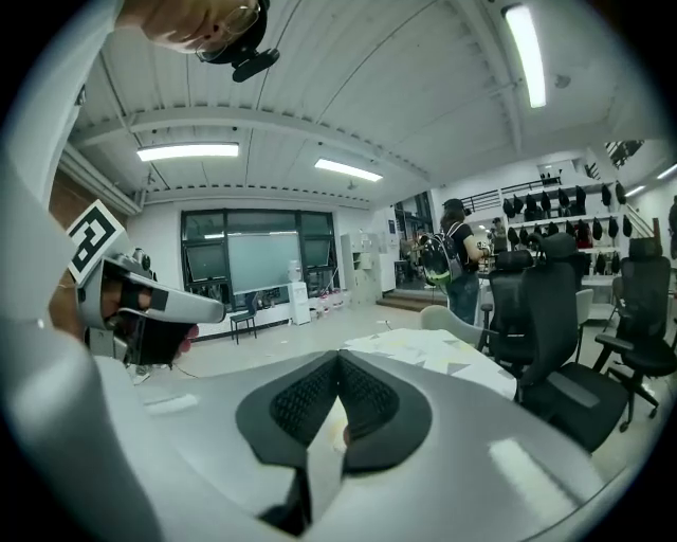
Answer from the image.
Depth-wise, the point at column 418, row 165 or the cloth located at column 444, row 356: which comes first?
the cloth located at column 444, row 356
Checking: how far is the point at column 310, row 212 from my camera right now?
~3.98m
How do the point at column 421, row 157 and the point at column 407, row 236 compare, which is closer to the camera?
the point at column 421, row 157
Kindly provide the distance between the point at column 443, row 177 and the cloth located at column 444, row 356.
~3.73m
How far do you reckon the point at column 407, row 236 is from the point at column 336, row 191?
~3.42m
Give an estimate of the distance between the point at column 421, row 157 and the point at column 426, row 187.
~0.99m
